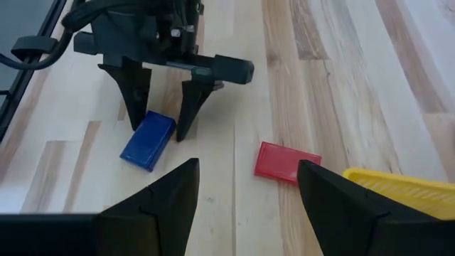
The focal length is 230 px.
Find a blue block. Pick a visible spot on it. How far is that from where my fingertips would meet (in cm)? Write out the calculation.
Where the fingertips would meet: pixel (250, 169), depth ≈ 10.9 cm
Blue block: pixel (146, 146), depth ≈ 25.1 cm
Ahead = object depth − fingertip depth = 25.1 − 10.9 = 14.2 cm
Right of the fingertips ≈ -10.0 cm
Down from the fingertips ≈ -0.1 cm
Straight-line distance = √(ahead² + right² + down²) = √(14.2² + (-10.0)² + (-0.1)²) = 17.4 cm
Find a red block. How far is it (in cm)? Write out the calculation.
Position in the image: (279, 158)
Edges: (284, 180), (291, 149)
Size in pixels = √((291 − 284)² + (180 − 149)²) = 32 px
Actual size ≈ 3.3 cm
Distance from the camera = focal length × actual size ÷ size in pixels = 230 × 3.3 ÷ 32 = 23.7 cm
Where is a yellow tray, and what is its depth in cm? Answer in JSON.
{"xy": [427, 195], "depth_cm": 19.1}
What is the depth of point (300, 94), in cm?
28.7
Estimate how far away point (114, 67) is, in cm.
22.9
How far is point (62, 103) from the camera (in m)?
0.293
